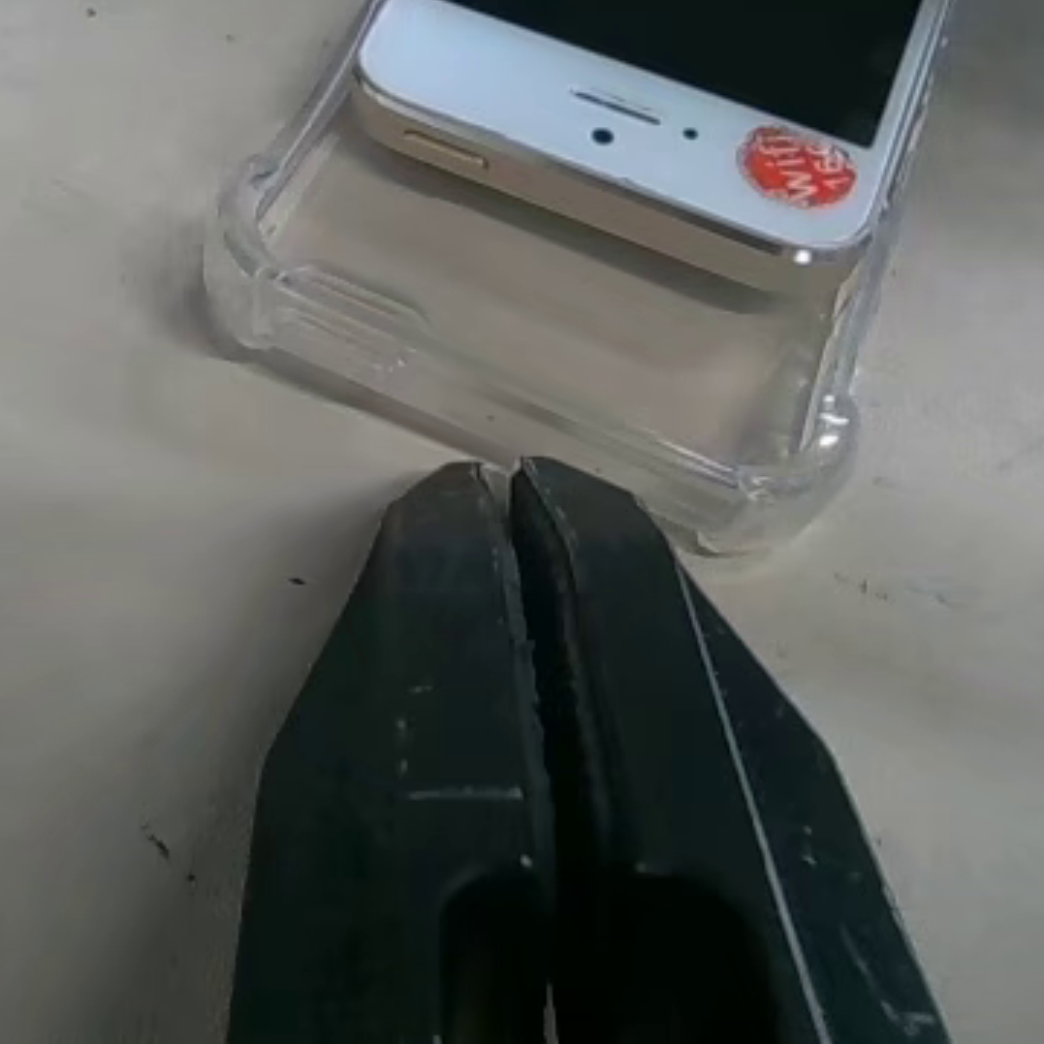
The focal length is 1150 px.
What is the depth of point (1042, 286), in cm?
12.0
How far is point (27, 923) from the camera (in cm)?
7.9
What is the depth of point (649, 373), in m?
0.109
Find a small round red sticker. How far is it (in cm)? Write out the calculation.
Pixel: (789, 167)
Endpoints: (739, 150), (852, 188)
Apparent span = √((852 − 739)² + (188 − 150)²) = 119 px
Physical span ≈ 1.1 cm
Distance from the camera = focal length × physical span / apparent span = 1150 × 1.1 / 119 = 10.6 cm
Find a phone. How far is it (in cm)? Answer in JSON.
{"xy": [661, 24], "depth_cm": 12.1}
